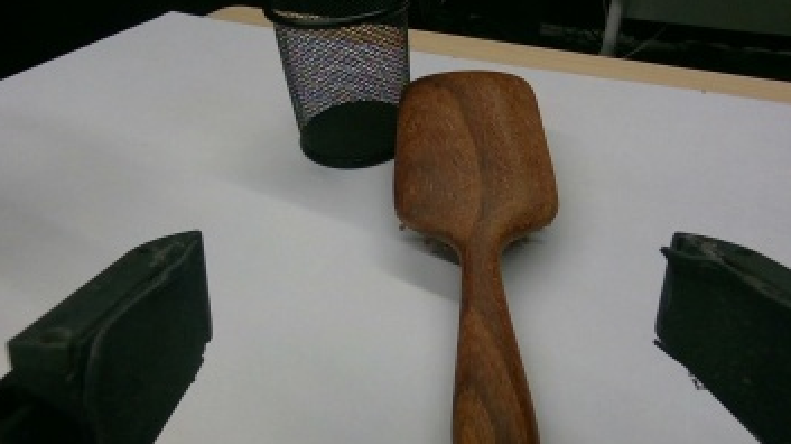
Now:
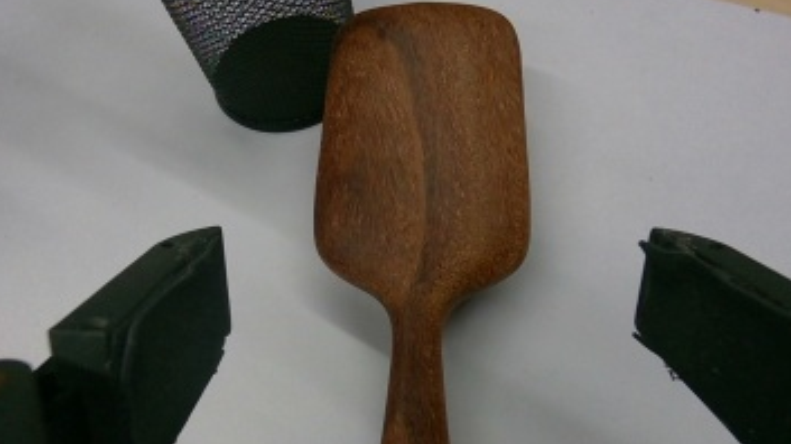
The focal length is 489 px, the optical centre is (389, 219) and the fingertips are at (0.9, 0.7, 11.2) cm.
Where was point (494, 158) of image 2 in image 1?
[525, 149]
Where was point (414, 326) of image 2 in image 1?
[479, 249]
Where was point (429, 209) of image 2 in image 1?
[482, 176]
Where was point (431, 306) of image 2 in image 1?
[490, 235]
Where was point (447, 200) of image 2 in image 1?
[495, 171]
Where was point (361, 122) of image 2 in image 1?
[427, 132]
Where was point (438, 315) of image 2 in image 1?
[496, 243]
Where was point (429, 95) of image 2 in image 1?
[475, 114]
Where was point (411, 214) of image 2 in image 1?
[469, 179]
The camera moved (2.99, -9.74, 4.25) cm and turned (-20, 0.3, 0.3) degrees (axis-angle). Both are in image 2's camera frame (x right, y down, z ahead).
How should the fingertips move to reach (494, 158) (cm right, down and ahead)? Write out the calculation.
In image 1: (525, 149)
Lens distortion: small
With the camera's turn undone = (525, 149) rotated by (20, -0.3, -0.3) degrees = (538, -43)
Shift in y = -43 - 158 = -201 px
Pixels from centre = -43 - 219 = -262 px
Depth = (focal length × move down - pixels from centre × move ahead) / shift = (489 × (-9.74) - (-262) × 4.25) / (-201) = (-4762.86 - (-1113.5)) / (-201) = -3649.36 / (-201) = 18.2 cm
Right of the camera = (x - centre x) × depth / focal length = (494 - 389) × 18.2 / 489 = 3.9 cm
Down from the camera = (y - centre y) × depth / focal length = (158 - 219) × 18.2 / 489 = -2.3 cm
From the fingertips = (right, down, depth) - fingertips = (3.9, -2.3, 18.2) - (0.9, 0.7, 11.2) = (3.0, -3.0, 7.0) cm
Is that point where the fingertips would close? no
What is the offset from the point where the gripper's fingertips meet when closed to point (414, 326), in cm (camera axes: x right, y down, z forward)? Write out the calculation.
In image 1: (479, 249)
Lens distortion: small
With the camera's turn undone = (479, 249) rotated by (20, -0.3, -0.3) degrees = (480, 74)
Shift in y = 74 - 326 = -252 px
Pixels from centre = 74 - 219 = -145 px
Depth = (focal length × move down - pixels from centre × move ahead) / shift = (489 × (-9.74) - (-145) × 4.25) / (-252) = (-4762.86 - (-616.25)) / (-252) = -4146.61 / (-252) = 16.5 cm
Right of the camera = (x - centre x) × depth / focal length = (414 - 389) × 16.5 / 489 = 0.8 cm
Down from the camera = (y - centre y) × depth / focal length = (326 - 219) × 16.5 / 489 = 3.6 cm
From the fingertips = (right, down, depth) - fingertips = (0.8, 3.6, 16.5) - (0.9, 0.7, 11.2) = (-0.1, 2.9, 5.3) cm
Is that point where the fingertips would close? no
